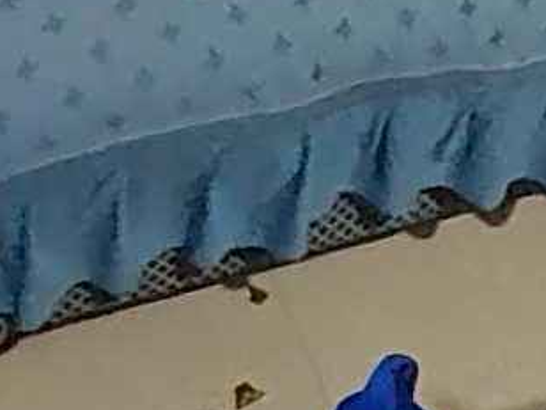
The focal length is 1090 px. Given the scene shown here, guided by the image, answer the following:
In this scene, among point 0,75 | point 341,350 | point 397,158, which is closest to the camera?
point 0,75

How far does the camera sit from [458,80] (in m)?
1.065

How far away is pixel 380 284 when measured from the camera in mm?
1329

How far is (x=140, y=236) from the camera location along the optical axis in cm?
106.9

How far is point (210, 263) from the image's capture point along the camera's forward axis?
1154 mm

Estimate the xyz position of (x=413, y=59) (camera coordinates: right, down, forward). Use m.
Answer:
(0.135, -0.139, 1.035)

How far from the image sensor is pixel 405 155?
1129 millimetres

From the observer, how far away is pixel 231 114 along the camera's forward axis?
3.281 ft

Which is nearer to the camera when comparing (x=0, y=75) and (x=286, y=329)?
(x=0, y=75)

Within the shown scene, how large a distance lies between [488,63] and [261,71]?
0.231m

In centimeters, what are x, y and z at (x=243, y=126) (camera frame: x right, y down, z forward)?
(-2.7, -7.1, 100.3)

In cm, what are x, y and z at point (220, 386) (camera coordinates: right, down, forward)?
(-5.8, 20.3, 125.3)

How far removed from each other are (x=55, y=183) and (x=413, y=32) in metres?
0.356

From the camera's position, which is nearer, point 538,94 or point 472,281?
point 538,94

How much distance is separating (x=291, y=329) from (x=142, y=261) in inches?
10.13

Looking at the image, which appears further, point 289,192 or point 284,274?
point 284,274

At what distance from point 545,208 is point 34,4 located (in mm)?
748

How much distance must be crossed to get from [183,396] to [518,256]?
0.454 metres

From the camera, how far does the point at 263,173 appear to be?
1058 mm

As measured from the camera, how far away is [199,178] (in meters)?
1.027

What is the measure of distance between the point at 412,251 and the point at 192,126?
461 millimetres

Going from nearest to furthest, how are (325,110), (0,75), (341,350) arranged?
(0,75), (325,110), (341,350)

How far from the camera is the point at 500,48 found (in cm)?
105.2
